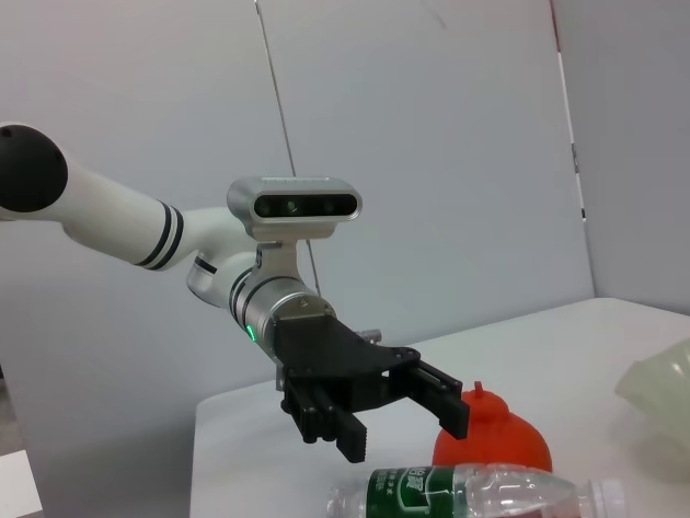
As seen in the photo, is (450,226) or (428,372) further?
(450,226)

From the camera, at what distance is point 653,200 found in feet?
2.731

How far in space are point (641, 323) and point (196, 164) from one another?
0.589 metres

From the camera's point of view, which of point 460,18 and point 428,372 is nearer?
point 428,372

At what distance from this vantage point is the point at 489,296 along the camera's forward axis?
95.5cm

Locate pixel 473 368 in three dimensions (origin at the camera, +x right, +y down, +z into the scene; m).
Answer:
(0.151, 0.129, 0.777)

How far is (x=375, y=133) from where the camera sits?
885 millimetres

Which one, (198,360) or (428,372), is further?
(198,360)

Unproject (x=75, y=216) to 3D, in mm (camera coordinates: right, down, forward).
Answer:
(-207, -33, 515)

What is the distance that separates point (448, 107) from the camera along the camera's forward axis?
904 mm

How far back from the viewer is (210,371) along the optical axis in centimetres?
88.5

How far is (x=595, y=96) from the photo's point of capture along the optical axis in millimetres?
887

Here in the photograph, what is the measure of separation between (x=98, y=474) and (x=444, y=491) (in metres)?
0.619

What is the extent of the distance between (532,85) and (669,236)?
276mm

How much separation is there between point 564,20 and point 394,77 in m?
0.248

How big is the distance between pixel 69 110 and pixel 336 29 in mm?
342

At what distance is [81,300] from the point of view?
0.836 meters

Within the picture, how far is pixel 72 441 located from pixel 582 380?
0.625m

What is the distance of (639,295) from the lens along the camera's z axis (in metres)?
0.906

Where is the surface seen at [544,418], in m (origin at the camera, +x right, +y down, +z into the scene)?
(0.180, 0.144, 0.599)

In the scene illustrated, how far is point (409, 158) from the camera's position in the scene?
90.1cm
